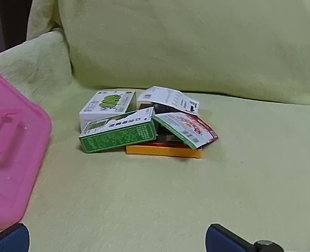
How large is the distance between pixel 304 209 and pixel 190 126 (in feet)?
0.680

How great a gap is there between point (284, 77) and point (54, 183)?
1.789 feet

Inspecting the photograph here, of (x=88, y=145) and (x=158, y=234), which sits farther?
(x=88, y=145)

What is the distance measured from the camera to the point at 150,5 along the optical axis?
0.580m

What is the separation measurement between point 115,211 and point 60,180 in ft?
0.333

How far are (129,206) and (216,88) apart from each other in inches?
16.31

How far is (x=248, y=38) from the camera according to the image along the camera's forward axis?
579 mm

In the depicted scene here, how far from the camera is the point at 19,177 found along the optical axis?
330mm

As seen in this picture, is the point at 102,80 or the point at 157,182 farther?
the point at 102,80

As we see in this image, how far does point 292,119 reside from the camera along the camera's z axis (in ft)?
1.760

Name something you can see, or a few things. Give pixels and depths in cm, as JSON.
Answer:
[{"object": "flat orange box", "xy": [164, 151], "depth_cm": 40.4}, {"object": "green box", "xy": [117, 136], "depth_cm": 39.8}, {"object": "green cover", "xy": [117, 202], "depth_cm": 32.4}]

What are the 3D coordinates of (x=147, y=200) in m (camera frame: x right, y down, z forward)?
(-0.008, 0.090, 0.326)

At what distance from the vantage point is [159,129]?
44.2 cm

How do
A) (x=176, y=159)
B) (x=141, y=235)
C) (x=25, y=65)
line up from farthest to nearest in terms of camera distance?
1. (x=25, y=65)
2. (x=176, y=159)
3. (x=141, y=235)

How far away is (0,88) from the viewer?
15.25 inches

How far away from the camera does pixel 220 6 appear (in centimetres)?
56.3

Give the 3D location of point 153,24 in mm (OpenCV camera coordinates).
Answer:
(2, -228, 594)

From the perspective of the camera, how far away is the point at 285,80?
1.979 ft
